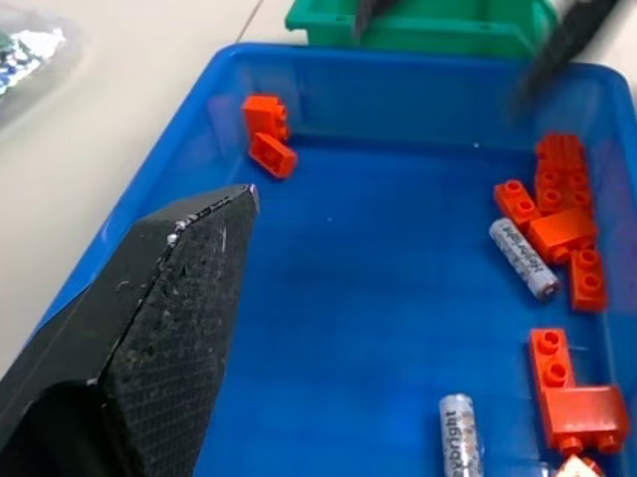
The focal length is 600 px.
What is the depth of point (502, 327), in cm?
27.4
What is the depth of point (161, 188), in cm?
27.8
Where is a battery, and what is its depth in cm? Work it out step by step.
Location: (523, 258)
Edges: (494, 222), (552, 295)
Span in the image = √((552 - 494)² + (295 - 222)²) = 93 px
Real span ≈ 4.7 cm
Distance = focal length × real span / span in the image = 600 × 4.7 / 93 = 30.3 cm
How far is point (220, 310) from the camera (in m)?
0.081
